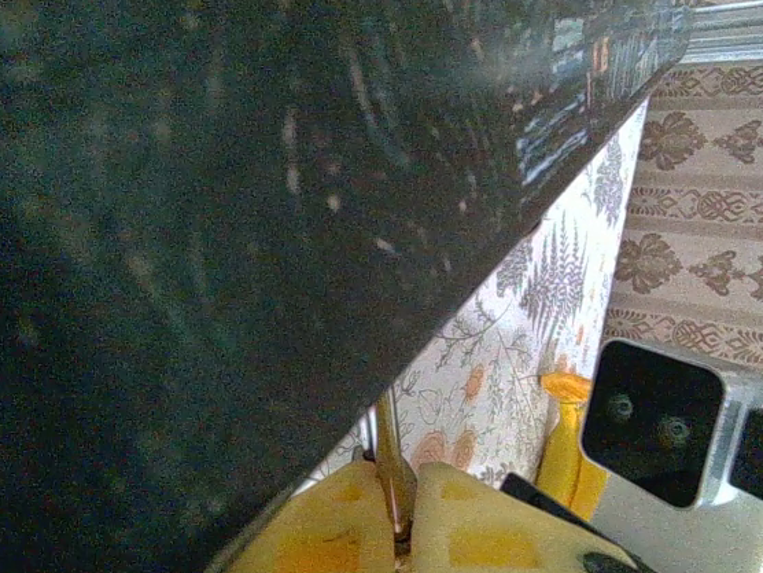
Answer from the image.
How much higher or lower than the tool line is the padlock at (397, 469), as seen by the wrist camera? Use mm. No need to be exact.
up by 11 millimetres

